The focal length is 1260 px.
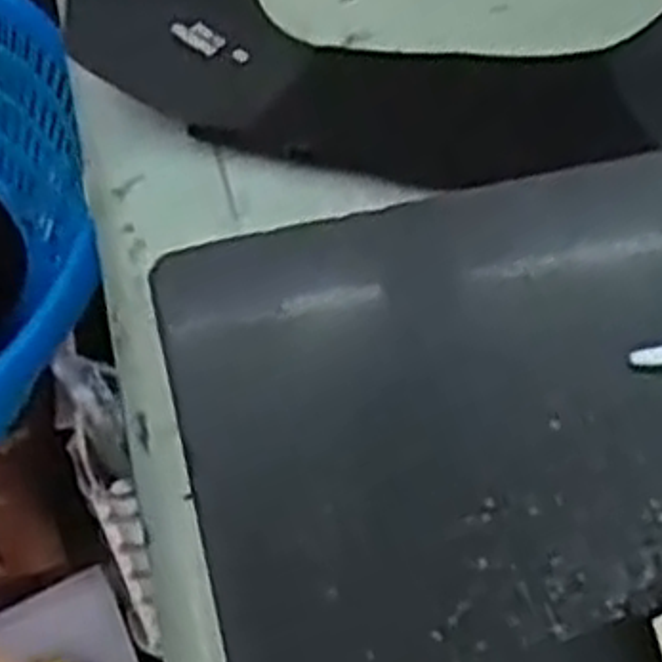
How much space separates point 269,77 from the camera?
52.1cm

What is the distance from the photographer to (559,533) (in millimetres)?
349

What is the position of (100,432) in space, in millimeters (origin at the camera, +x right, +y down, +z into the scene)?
(-145, 64, 789)

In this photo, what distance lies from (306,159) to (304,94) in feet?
0.112

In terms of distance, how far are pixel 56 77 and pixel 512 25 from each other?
0.380 m

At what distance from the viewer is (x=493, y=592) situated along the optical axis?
1.105 ft

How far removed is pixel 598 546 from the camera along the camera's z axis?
34.6 centimetres

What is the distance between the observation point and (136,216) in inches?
19.11

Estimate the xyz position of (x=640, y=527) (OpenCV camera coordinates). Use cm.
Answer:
(8.4, 5.4, 35.0)

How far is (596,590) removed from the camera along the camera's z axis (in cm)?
33.5

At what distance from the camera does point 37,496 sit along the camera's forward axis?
824 mm

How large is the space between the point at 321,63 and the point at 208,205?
83 millimetres

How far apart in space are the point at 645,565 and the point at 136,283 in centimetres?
21.4

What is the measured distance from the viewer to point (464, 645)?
1.078 feet

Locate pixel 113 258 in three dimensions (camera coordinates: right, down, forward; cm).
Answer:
(-8.2, -2.7, 47.3)

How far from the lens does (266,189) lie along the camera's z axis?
0.489 metres

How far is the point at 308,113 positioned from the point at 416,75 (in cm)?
4.8

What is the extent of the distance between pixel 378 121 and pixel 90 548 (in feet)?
1.464
